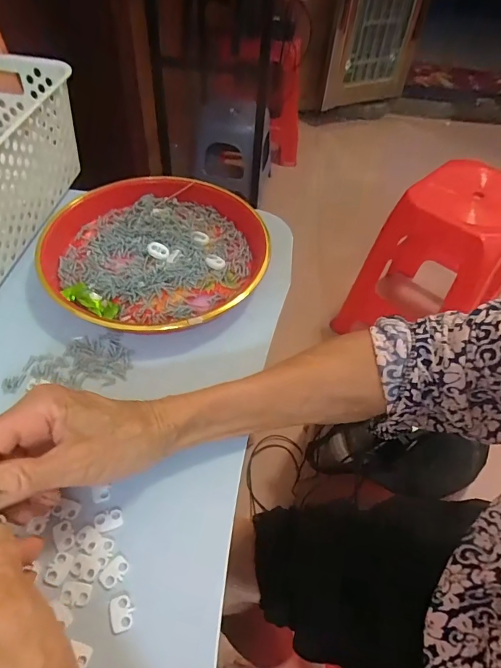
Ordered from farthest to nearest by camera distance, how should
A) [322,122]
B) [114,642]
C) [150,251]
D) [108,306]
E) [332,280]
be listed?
[322,122] → [332,280] → [150,251] → [108,306] → [114,642]

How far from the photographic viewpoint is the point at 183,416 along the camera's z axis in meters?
0.276

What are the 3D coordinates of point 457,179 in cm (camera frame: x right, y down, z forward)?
(53.2, -39.5, 111.8)

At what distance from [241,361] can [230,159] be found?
6.613ft

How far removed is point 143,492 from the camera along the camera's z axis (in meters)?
0.290

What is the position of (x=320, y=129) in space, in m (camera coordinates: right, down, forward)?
(0.415, -1.209, 2.576)

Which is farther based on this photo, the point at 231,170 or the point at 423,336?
the point at 231,170

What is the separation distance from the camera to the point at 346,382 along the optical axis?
31.4 centimetres

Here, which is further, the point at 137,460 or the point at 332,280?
the point at 332,280

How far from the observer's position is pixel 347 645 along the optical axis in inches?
17.41

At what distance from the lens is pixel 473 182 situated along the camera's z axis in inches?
43.90

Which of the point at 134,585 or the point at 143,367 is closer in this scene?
the point at 134,585

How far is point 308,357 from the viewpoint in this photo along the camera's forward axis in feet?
1.036

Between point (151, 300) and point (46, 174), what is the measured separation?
195 mm

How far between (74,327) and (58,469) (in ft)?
0.592

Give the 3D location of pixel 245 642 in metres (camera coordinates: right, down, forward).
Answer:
(-0.007, 0.444, 0.590)

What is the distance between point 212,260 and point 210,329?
3.23 inches

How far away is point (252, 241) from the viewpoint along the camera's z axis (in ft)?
1.505

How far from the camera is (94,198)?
1.531ft

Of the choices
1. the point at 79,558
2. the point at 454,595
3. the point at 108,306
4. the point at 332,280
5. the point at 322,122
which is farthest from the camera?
the point at 322,122

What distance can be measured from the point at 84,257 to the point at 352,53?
7.930ft

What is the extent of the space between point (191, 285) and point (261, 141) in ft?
6.173

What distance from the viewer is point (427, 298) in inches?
59.29
